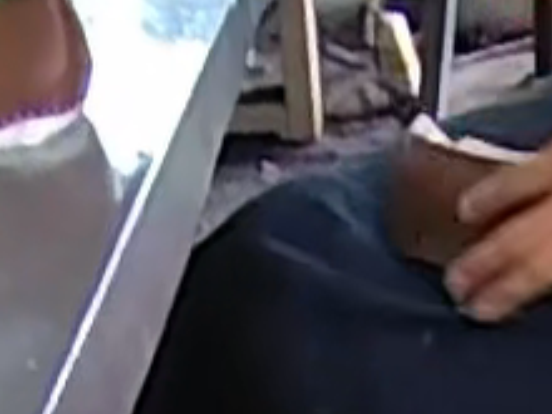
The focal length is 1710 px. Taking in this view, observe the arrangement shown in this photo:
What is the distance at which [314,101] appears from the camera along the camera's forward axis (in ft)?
8.262

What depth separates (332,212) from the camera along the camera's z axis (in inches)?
39.93

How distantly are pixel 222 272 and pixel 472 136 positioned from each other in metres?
0.171

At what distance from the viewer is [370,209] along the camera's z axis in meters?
0.986

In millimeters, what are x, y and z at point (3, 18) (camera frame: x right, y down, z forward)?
(-132, -92, 851)

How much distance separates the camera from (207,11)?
1428 millimetres

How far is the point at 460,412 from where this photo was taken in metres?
0.905

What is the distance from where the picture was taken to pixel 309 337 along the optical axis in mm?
964

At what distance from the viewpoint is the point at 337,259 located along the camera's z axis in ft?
3.218

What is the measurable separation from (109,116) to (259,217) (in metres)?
0.630

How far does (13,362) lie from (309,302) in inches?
11.86

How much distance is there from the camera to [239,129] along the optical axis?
2267 millimetres

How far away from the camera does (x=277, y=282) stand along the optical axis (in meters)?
0.991

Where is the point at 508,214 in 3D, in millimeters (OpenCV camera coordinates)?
(121, 4, 886)

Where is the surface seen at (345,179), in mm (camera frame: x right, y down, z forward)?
(41, -17, 1023)

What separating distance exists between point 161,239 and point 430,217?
14.9cm
